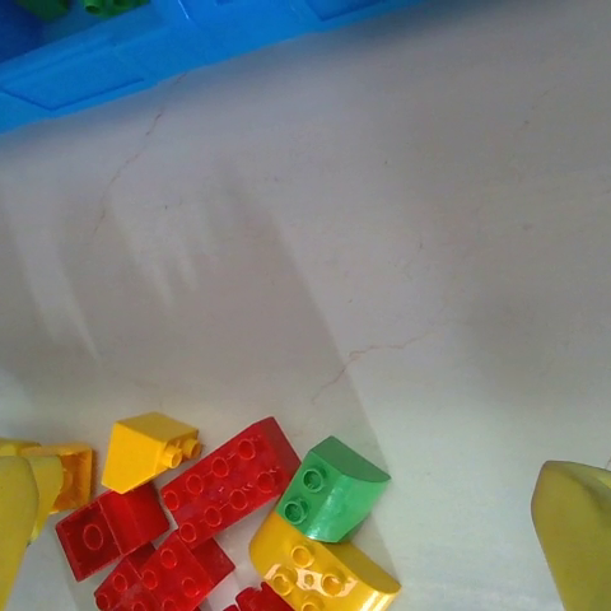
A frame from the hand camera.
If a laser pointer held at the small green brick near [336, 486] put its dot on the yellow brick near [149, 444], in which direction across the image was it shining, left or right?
left
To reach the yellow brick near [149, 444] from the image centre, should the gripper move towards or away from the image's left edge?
towards
